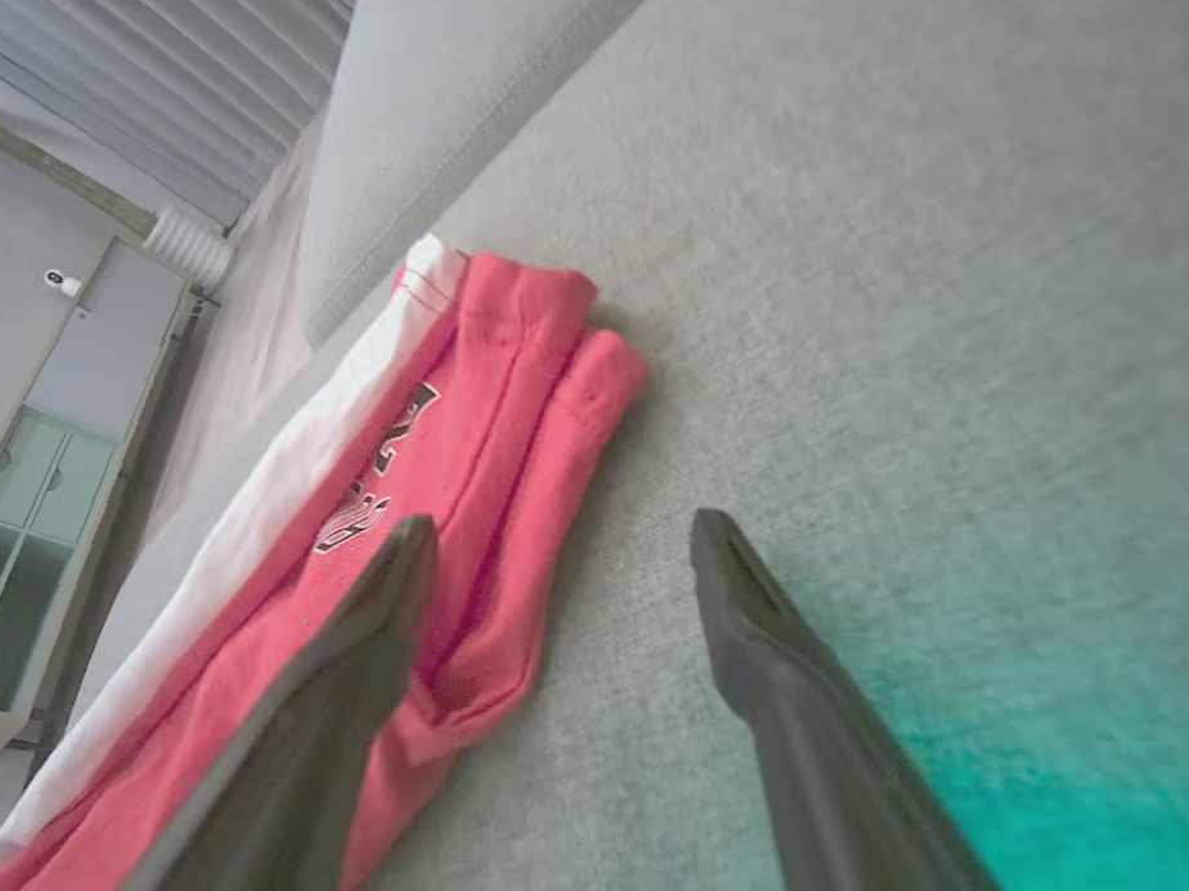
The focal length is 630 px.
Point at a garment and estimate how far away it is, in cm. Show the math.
Position in the image: (302, 471)
Edge pixels: (64, 809), (459, 253)
Size in the image = √((459 - 64)² + (809 - 253)²) = 682 px
Real size ≈ 21.8 cm
Distance from the camera = focal length × real size / size in the image = 630 × 21.8 / 682 = 20.1 cm
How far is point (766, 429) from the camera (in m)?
0.112
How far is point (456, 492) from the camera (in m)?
0.135
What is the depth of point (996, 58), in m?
0.108
